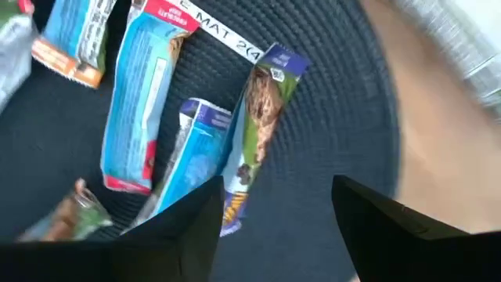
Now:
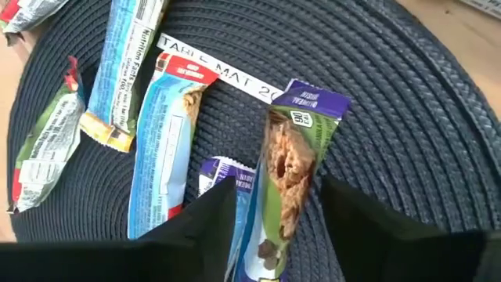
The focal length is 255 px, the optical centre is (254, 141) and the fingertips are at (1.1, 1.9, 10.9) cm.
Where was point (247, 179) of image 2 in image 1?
[222, 119]
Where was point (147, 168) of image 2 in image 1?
[128, 104]
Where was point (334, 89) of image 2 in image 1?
[298, 52]
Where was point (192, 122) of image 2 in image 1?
[173, 65]
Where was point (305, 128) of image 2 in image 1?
[279, 83]
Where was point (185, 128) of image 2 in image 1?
[167, 70]
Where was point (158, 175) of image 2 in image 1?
[140, 112]
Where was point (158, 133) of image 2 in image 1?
[142, 72]
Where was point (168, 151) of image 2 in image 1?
[151, 91]
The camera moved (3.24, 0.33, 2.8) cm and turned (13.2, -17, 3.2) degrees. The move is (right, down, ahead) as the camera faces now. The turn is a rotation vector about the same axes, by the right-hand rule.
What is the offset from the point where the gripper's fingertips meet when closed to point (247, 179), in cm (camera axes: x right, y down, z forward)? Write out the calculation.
In image 1: (222, 119)
Lens distortion: small
Corrected for the turn = (222, 119) rotated by (-13.2, 17, -3.2) degrees = (299, 178)
Parallax in x = 299 - 247 = 52 px
Pixels from centre = 299 - 254 = 45 px
Depth = (focal length · move right - pixels from centre · move ahead) / parallax = (255 · 3.24 - 45 · 2.8) / 52 = (826.2 - 126) / 52 = 700.2 / 52 = 13.5 cm
Right of the camera = (x - centre x) · depth / focal length = (247 - 254) · 13.5 / 255 = -0.4 cm
Down from the camera = (y - centre y) · depth / focal length = (179 - 141) · 13.5 / 255 = 2.0 cm
From the fingertips = (right, down, depth) - fingertips = (-0.4, 2.0, 13.5) - (1.1, 1.9, 10.9) = (-1.5, 0.1, 2.6) cm
Would closing now pinch that exact spot? no
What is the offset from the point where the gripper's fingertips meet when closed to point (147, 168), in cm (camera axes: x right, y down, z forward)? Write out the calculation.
In image 1: (128, 104)
Lens distortion: small
Corrected for the turn = (128, 104) rotated by (-13.2, 17, -3.2) degrees = (213, 169)
Parallax in x = 213 - 147 = 66 px
Pixels from centre = 213 - 254 = -41 px
Depth = (focal length · move right - pixels from centre · move ahead) / parallax = (255 · 3.24 - (-41) · 2.8) / 66 = (826.2 - (-114.8)) / 66 = 941 / 66 = 14.3 cm
Right of the camera = (x - centre x) · depth / focal length = (147 - 254) · 14.3 / 255 = -6.0 cm
Down from the camera = (y - centre y) · depth / focal length = (168 - 141) · 14.3 / 255 = 1.5 cm
From the fingertips = (right, down, depth) - fingertips = (-6.0, 1.5, 14.3) - (1.1, 1.9, 10.9) = (-7.1, -0.4, 3.4) cm
Would closing now pinch that exact spot? no
